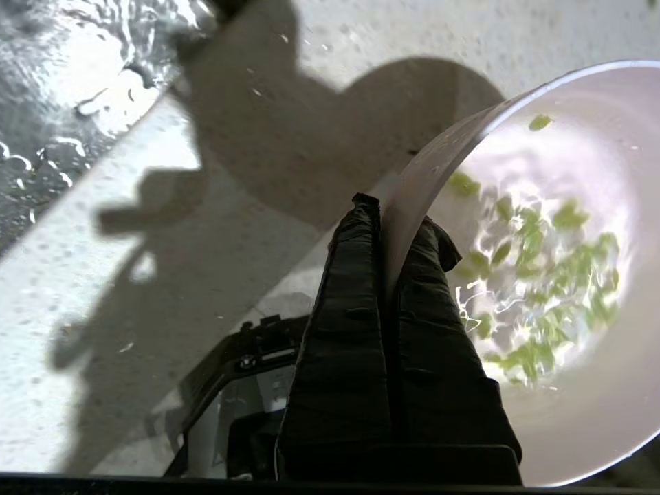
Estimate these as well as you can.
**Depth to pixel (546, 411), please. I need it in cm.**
16.5

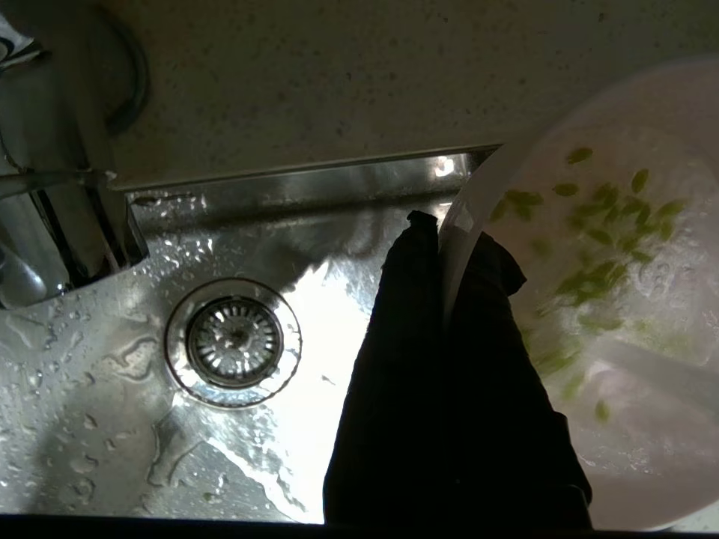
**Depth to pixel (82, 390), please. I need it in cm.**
41.8

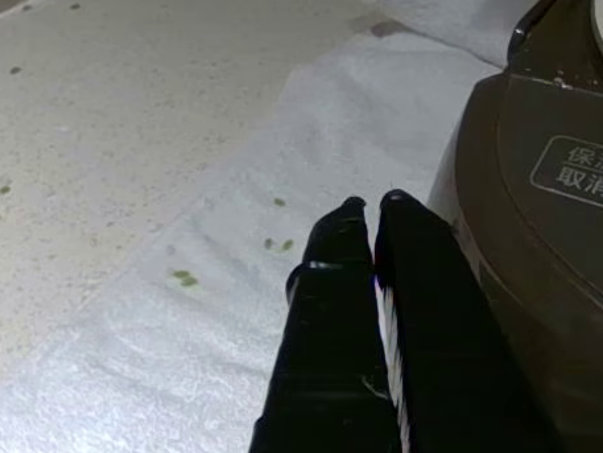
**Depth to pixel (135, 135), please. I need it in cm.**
55.5

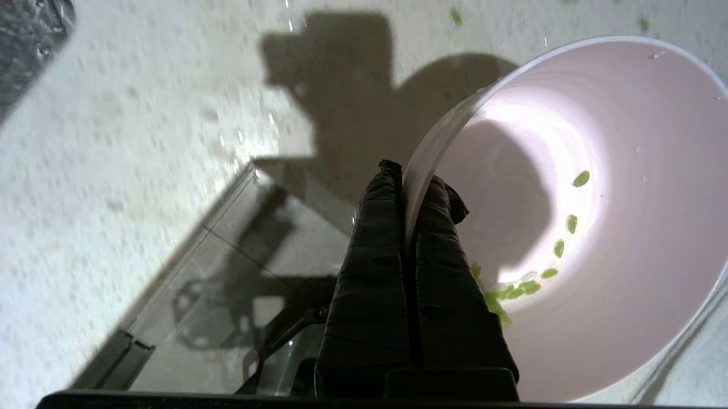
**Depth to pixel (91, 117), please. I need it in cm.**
19.0

